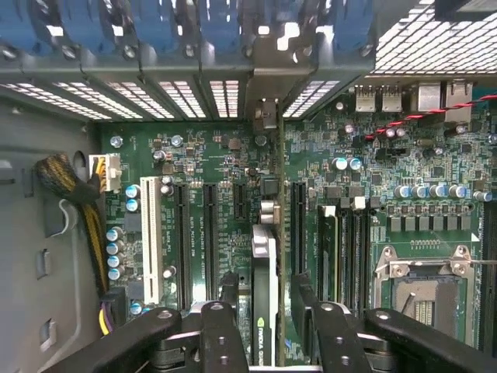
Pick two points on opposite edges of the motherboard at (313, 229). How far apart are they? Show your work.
True span ≈ 27.4 cm
Opposite edges: (107, 245), (485, 216)
Span in pixels = √((485 − 107)² + (245 − 216)²) = 379 px
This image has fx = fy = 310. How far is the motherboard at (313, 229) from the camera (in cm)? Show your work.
Depth = focal length × true span ÷ span in pixels = 310 × 27.4 ÷ 379 = 22.4 cm
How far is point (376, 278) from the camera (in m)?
0.22
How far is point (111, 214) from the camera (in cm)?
21.5
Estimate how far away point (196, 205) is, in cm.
21.7
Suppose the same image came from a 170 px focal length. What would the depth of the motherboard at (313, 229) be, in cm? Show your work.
Depth = focal length × true span ÷ span in pixels = 170 × 27.4 ÷ 379 = 12.3 cm
